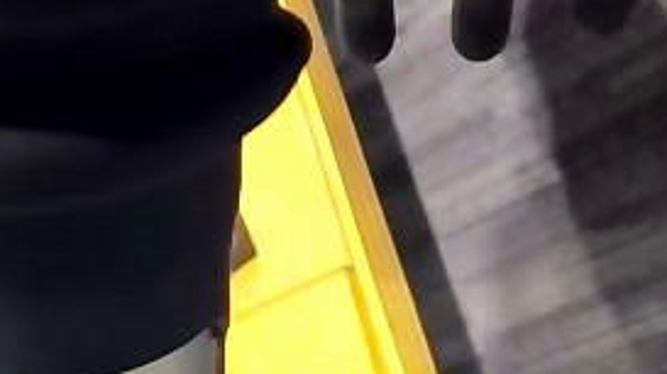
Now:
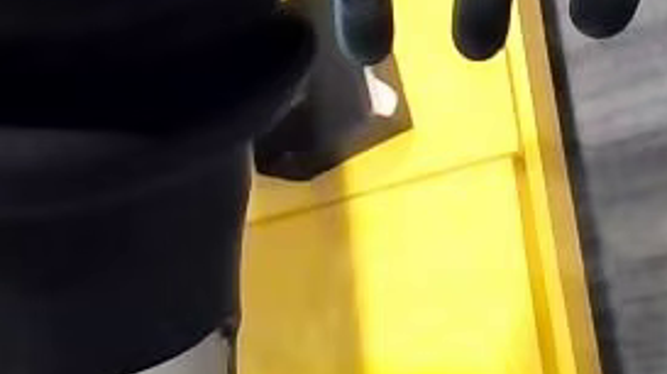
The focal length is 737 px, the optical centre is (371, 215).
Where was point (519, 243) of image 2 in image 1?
[365, 346]
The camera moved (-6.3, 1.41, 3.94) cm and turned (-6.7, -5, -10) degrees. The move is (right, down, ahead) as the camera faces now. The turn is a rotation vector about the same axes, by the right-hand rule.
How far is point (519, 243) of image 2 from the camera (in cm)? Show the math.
Match in image 1: (365, 346)
Lens distortion: small
With the camera's turn undone = (365, 346) rotated by (6.7, 5, 10) degrees = (414, 262)
Parallax in x = 414 - 519 = -105 px
Pixels from centre = 414 - 371 = 43 px
Depth = (focal length * move right - pixels from centre * move ahead) / parallax = (737 * (-6.3) - 43 * 3.94) / (-105) = (-4643.1 - 169.42) / (-105) = -4812.52 / (-105) = 45.8 cm
